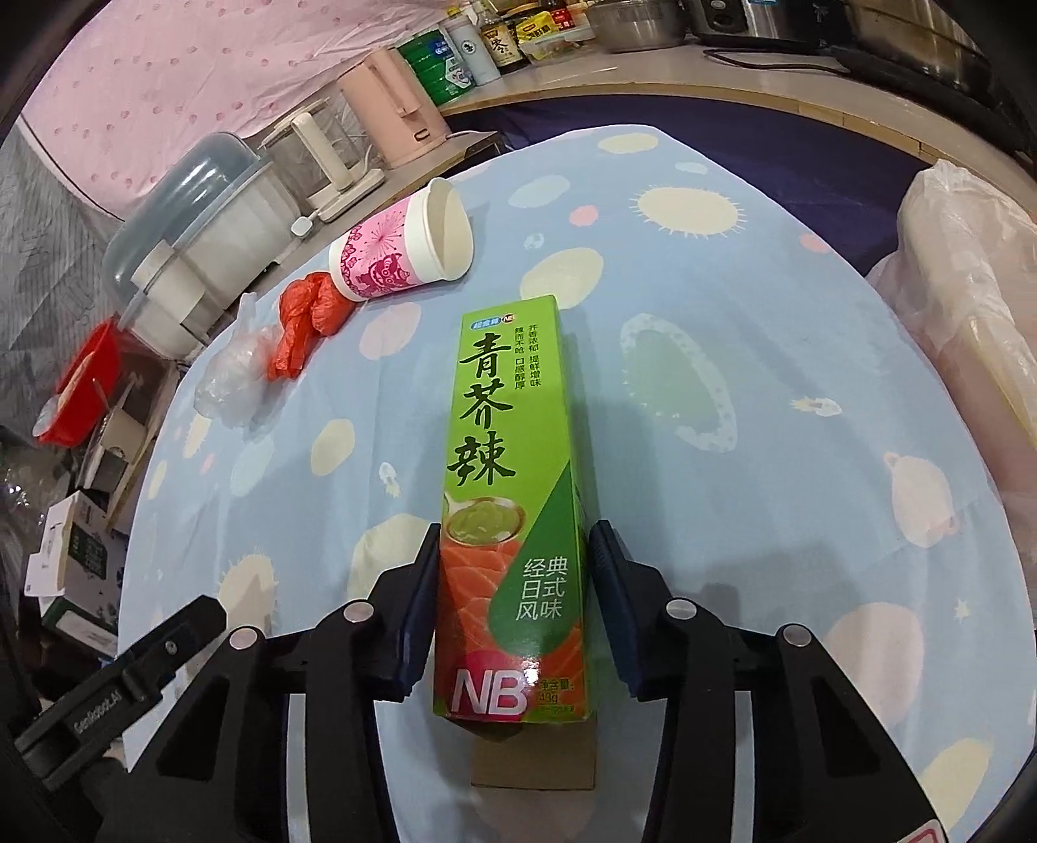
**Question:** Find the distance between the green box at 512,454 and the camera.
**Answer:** Around 11.7 centimetres.

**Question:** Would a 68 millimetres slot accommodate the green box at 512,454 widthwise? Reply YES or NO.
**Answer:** YES.

